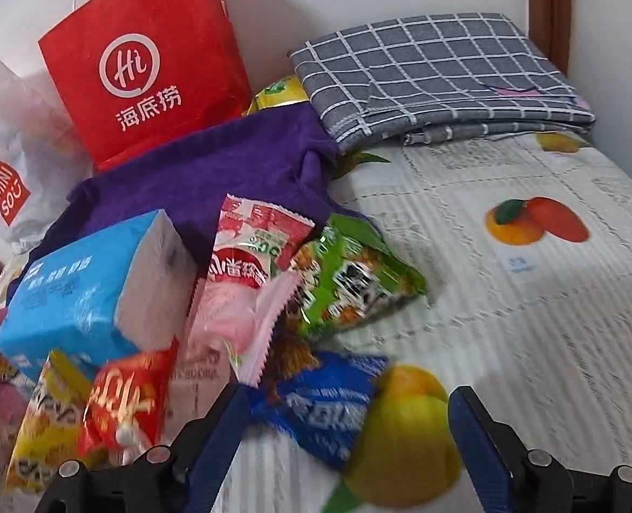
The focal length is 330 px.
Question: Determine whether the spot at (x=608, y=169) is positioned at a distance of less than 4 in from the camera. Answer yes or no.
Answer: No

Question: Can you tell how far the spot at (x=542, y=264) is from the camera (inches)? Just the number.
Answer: 6.5

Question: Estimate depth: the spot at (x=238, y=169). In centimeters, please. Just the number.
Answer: 32.0

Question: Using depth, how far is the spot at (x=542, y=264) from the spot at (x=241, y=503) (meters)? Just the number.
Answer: 0.203

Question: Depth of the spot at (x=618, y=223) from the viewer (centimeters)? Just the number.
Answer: 17.1

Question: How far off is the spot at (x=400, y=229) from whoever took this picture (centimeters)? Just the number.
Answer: 21.0

